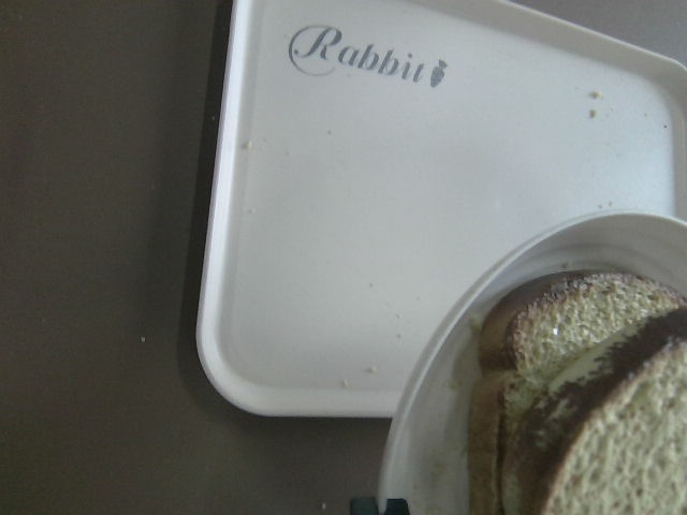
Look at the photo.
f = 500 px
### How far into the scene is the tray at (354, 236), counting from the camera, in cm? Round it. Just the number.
25

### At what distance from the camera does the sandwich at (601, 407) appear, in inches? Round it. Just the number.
5

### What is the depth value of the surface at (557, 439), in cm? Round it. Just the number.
12

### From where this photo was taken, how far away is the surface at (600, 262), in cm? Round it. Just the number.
19

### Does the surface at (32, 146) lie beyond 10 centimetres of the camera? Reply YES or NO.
YES

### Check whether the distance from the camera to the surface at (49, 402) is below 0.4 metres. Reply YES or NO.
YES

